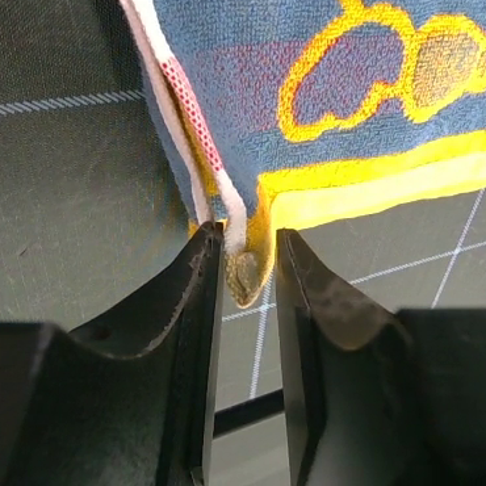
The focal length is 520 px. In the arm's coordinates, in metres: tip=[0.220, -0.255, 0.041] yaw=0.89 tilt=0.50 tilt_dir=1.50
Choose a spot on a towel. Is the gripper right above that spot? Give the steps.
Towel: pixel (371, 34)
Spot straight below the gripper: (234, 216)
Offset right in the picture: about 0.046 m
Offset up in the picture: about 0.048 m
Picture right, in the arm's axes = (cos(yaw), sin(yaw)) = (cos(0.89), sin(0.89)) = (0.629, 0.777)
Picture up, in the arm's axes = (-sin(yaw), cos(yaw)) = (-0.777, 0.629)
Move = offset right * picture right + offset up * picture up = 0.046 * (0.629, 0.777) + 0.048 * (-0.777, 0.629) = (-0.008, 0.066) m
Target = tip + move = (0.220, -0.255) + (-0.008, 0.066) = (0.212, -0.189) m
Distance to move = sqrt((-0.008)^2 + 0.066^2) = 0.066 m
Lined up (within 0.02 m)? 0.066 >= 0.02, so no
